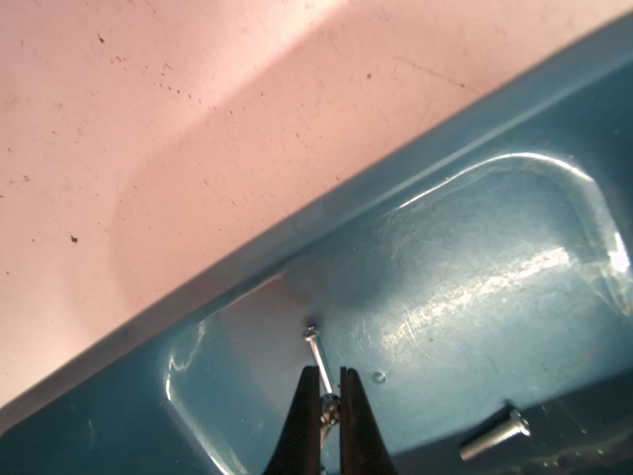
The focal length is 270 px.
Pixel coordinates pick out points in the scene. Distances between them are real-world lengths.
The straight-line distance between the spot at 361,33 and the spot at 580,166 is 0.090m.
Between the spot at 354,130 and the spot at 139,137, the distance is 0.095m.
The camera sees the spot at 354,130 at a depth of 0.103m.
Along the optical axis, the spot at 139,137 lies beyond the spot at 580,166 by 0.032m.
The camera's distance to the spot at 361,33 comes out to 0.095m.
